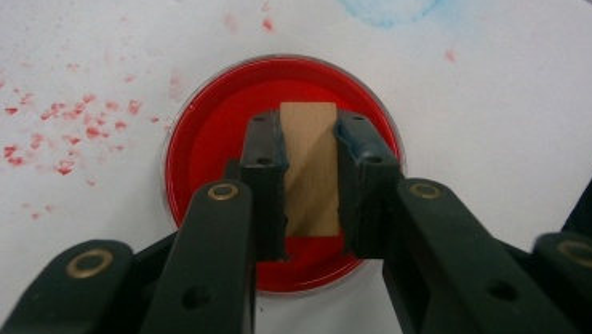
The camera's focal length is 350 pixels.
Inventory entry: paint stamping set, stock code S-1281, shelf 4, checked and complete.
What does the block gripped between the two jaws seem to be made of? The block seems to be made of wood.
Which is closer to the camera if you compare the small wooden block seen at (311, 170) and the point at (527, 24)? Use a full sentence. Of the point at (527, 24) and the small wooden block seen at (311, 170), the one nearer the lens is the small wooden block seen at (311, 170).
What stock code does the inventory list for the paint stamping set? S-1281
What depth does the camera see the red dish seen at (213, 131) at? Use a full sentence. The camera sees the red dish seen at (213, 131) at a depth of 11 cm.
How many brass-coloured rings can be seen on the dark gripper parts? Four rings
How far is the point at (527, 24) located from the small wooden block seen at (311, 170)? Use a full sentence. The estimated distance from the small wooden block seen at (311, 170) to the point at (527, 24) is 11 cm.
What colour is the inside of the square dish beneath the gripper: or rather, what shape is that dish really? Round
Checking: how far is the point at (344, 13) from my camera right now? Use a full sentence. The distance between the lens and the point at (344, 13) is 13 cm.
